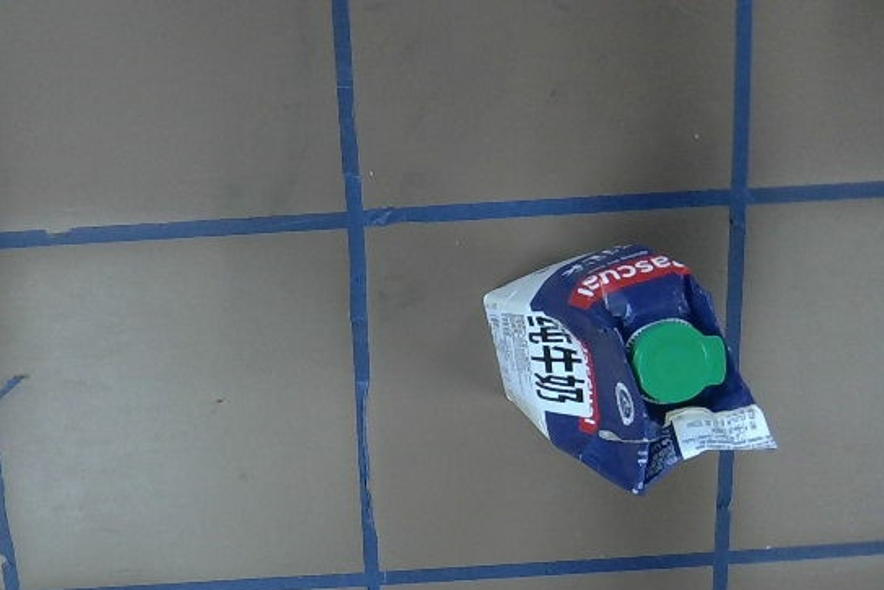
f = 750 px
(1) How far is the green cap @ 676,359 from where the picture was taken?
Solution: approx. 29.0 centimeters
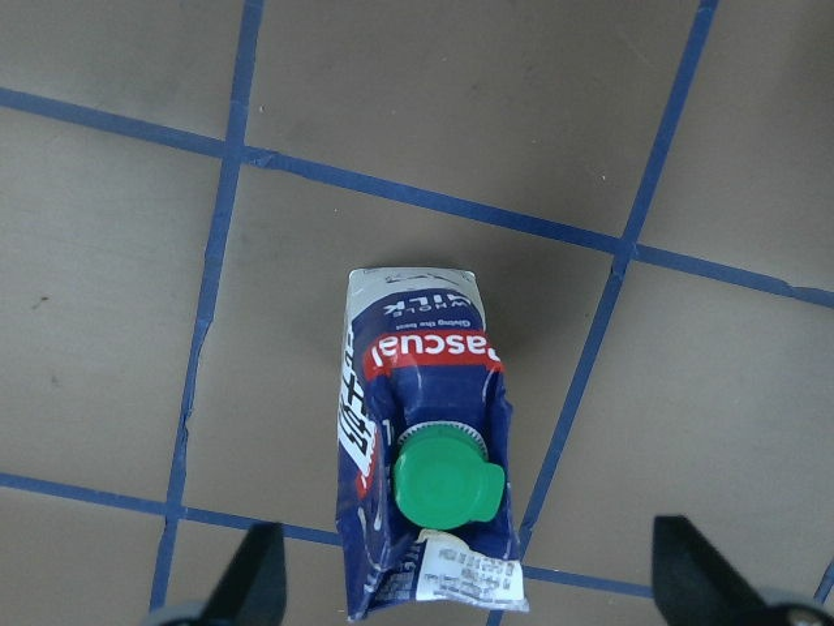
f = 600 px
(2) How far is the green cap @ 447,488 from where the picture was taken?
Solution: approx. 18.7 centimeters
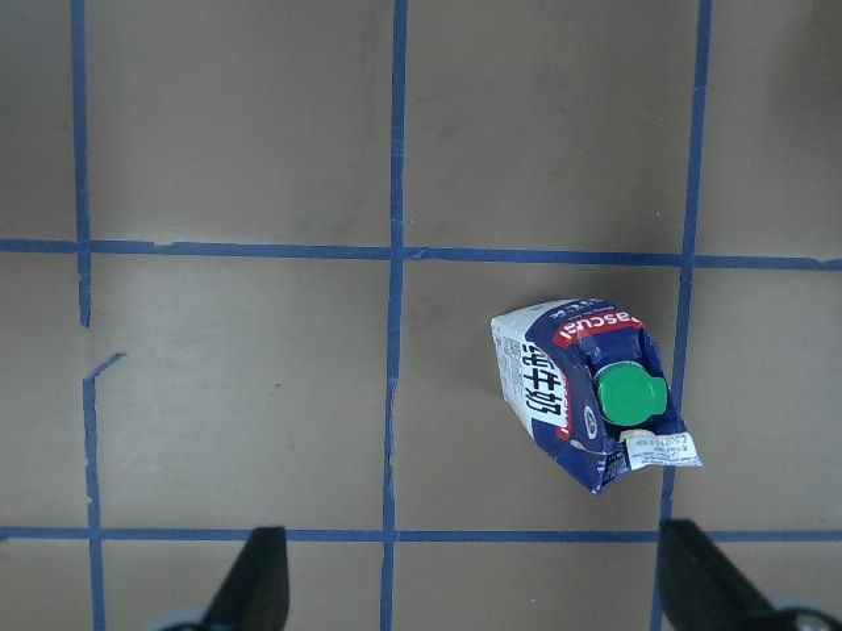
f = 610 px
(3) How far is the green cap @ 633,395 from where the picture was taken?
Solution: approx. 31.1 centimeters
